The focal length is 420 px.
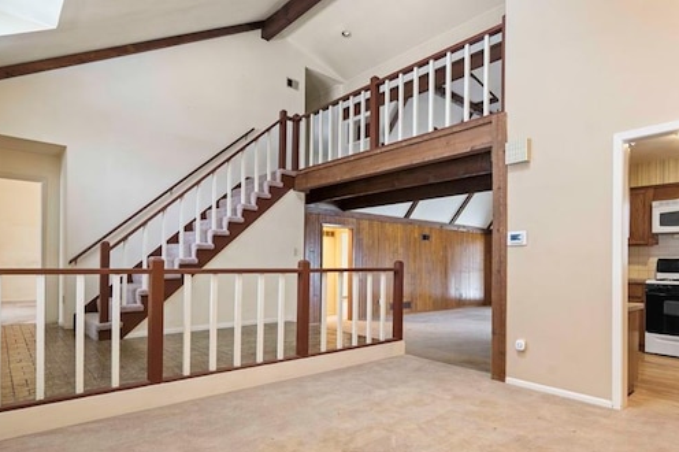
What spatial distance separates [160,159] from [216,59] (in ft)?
6.57

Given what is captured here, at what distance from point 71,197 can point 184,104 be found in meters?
2.20

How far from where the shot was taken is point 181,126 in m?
6.78

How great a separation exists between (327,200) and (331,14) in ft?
10.2

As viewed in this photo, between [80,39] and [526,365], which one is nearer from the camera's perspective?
[526,365]

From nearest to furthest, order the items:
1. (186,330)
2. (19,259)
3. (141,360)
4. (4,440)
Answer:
(4,440) < (186,330) < (141,360) < (19,259)

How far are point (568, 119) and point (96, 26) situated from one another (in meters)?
5.18

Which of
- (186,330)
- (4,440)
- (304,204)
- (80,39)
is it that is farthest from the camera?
(304,204)

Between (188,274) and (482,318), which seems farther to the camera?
(482,318)

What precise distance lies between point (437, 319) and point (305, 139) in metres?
4.35

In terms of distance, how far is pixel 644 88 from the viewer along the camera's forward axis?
3092 mm

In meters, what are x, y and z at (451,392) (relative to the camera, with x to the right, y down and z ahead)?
(0.92, 1.37, 3.39)

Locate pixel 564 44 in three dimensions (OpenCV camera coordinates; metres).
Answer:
(1.84, -1.47, 3.51)

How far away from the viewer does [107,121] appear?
6.10m

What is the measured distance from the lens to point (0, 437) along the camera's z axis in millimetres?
2417

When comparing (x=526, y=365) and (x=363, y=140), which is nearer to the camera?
(x=526, y=365)

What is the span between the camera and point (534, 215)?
3610mm

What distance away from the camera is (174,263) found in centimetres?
562

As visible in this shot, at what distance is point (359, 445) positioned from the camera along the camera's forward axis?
2.38m

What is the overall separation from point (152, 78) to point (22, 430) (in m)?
5.37

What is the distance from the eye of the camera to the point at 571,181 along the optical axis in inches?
134

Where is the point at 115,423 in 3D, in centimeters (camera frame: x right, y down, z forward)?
(-145, 129, 267)

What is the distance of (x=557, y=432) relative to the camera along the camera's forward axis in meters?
2.59
